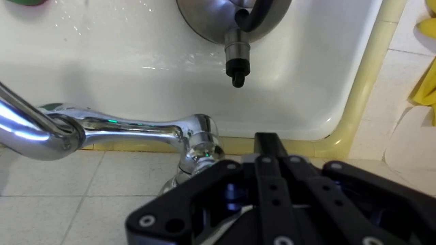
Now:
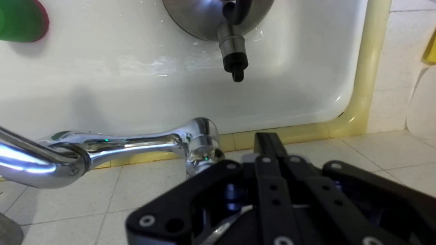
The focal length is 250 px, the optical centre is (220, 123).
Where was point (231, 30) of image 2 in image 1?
[238, 36]
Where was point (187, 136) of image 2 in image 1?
[188, 132]
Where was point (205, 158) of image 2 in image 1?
[205, 154]
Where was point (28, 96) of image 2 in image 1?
[14, 62]
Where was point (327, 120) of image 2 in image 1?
[314, 140]
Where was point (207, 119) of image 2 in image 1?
[208, 117]
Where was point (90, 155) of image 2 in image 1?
[86, 132]
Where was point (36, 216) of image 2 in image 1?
[6, 188]
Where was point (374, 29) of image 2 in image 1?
[372, 62]
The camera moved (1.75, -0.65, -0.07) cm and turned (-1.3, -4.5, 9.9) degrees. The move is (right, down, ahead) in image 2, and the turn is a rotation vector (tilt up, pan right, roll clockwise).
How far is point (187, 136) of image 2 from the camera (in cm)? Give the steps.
In image 1: (188, 132)
Lens distortion: small
With the camera's turn undone = (188, 132) rotated by (1.3, 4.5, -9.9) degrees = (209, 130)
Disparity in x = 209 - 187 = 22 px
Pixels from centre = 209 - 220 = -11 px
Depth = (focal length · move right - pixels from centre · move ahead) / disparity = (250 · 1.75 - (-11) · (-0.07)) / 22 = (437.5 - 0.77) / 22 = 436.73 / 22 = 19.9 cm
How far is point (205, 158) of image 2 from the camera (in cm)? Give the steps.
In image 1: (205, 154)
Lens distortion: small
With the camera's turn undone = (205, 154) rotated by (1.3, 4.5, -9.9) degrees = (230, 149)
Disparity in x = 230 - 205 = 25 px
Pixels from centre = 230 - 220 = 10 px
Depth = (focal length · move right - pixels from centre · move ahead) / disparity = (250 · 1.75 - 10 · (-0.07)) / 25 = (437.5 - (-0.7)) / 25 = 438.2 / 25 = 17.5 cm
